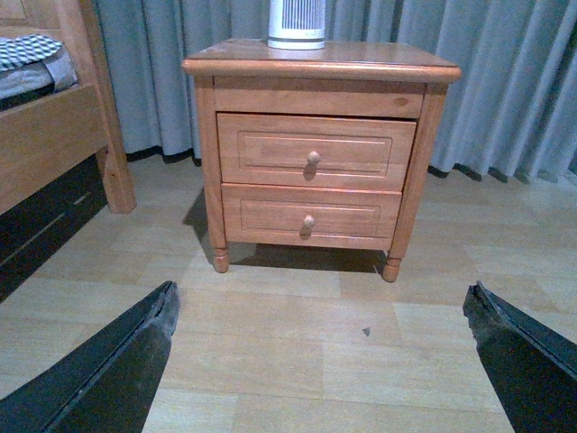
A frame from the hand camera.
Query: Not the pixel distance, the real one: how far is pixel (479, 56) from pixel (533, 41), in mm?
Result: About 159 millimetres, straight-line.
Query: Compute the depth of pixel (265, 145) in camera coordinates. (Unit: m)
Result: About 0.680 metres from the camera.
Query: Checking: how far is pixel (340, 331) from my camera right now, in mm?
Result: Maybe 730 millimetres.
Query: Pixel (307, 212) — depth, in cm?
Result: I'd estimate 73.9 centimetres.
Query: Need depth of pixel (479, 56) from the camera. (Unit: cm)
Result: Its depth is about 107.6 centimetres.
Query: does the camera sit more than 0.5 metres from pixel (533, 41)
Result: Yes.
